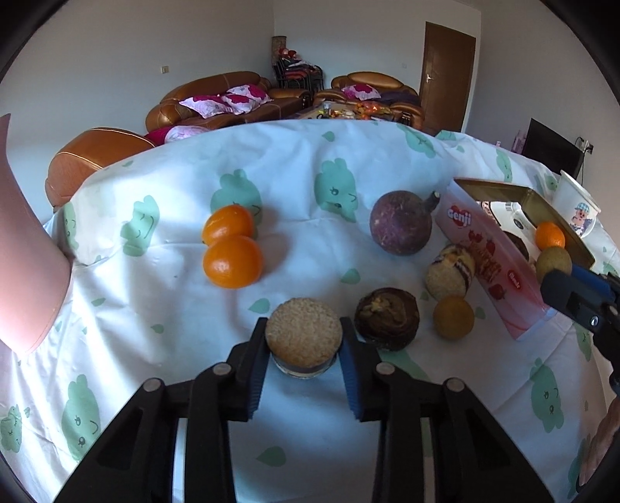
> Work out how far the round crumb-topped cake at (303, 337) is from the camera's viewpoint. [inches]
3.9
> Work out how far the surface at (272, 94) is from the camera's viewpoint. [inches]
104.2
> Work out how far the surface at (433, 146) is from the camera's viewpoint. [inches]
8.5
> Work out how far the surface at (294, 385) is from the camera's viewpoint. [inches]
4.3
> Work out how far the surface at (440, 104) is from the camera's viewpoint. [inches]
113.1
> Work out how far the surface at (136, 429) is from the camera's viewpoint. [inches]
1.8
> From this vantage point, how far off is the surface at (439, 93) in inches?
107.4
> is the camera less than 8 inches away from the surface at (254, 463)
Yes.
